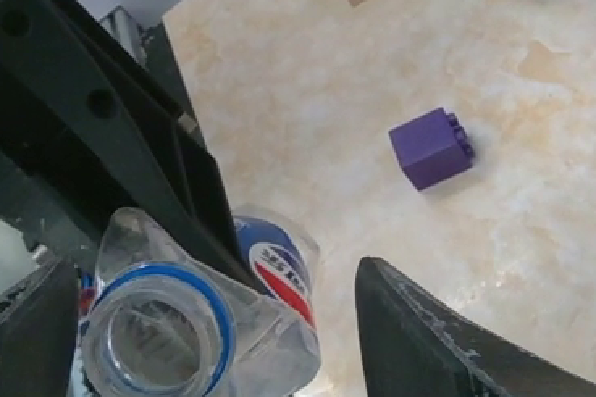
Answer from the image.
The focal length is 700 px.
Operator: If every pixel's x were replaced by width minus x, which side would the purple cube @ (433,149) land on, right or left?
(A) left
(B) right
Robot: (A)
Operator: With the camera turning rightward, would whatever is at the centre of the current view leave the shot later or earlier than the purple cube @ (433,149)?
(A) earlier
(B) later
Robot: (A)
